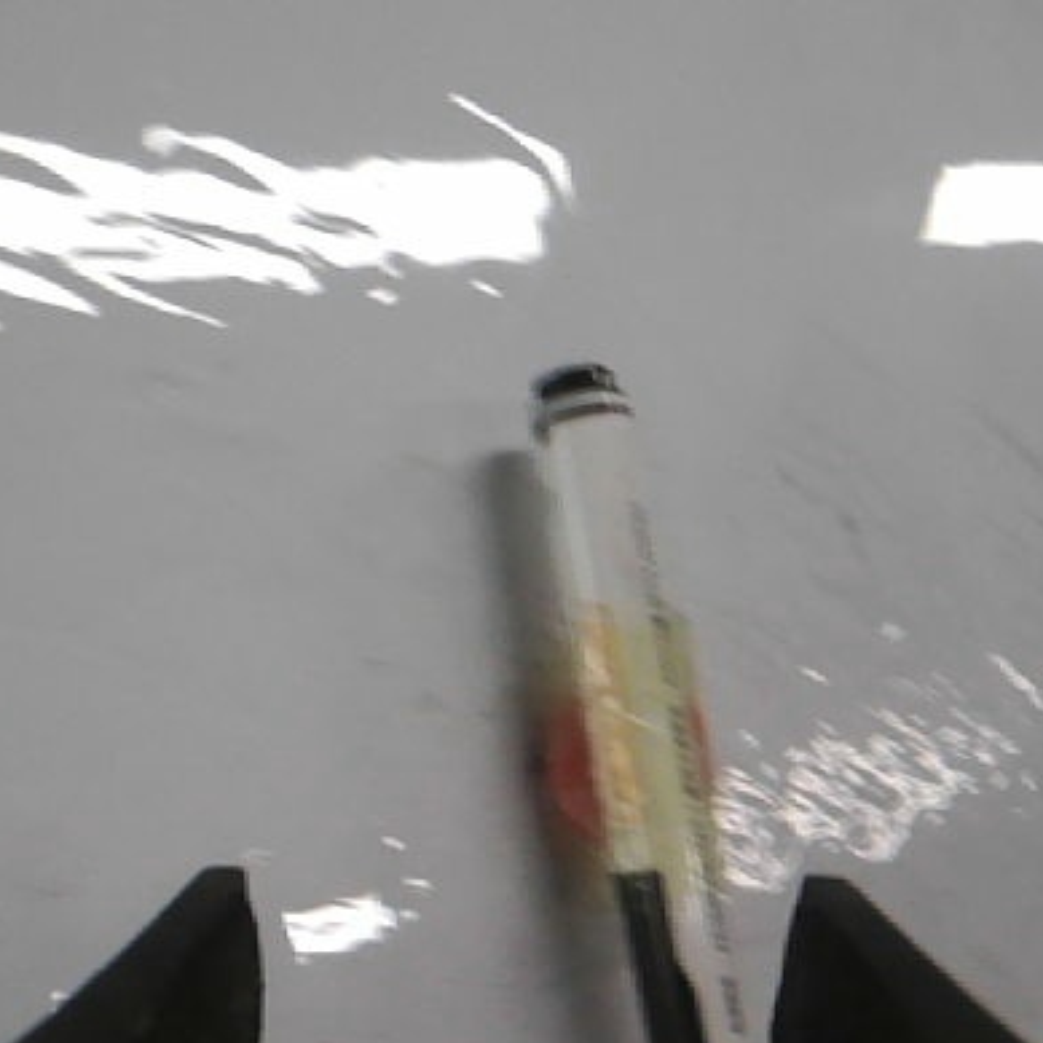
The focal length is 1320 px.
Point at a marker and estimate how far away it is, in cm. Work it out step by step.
Location: (650, 762)
Edge pixels: (603, 826), (709, 808)
Apparent span = √((709 − 603)² + (826 − 808)²) = 108 px
True span ≈ 1.6 cm
Distance from the camera = focal length × true span / apparent span = 1320 × 1.6 / 108 = 19.6 cm
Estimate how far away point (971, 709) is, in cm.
25.5
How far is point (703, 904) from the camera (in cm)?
19.6
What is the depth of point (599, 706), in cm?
20.1
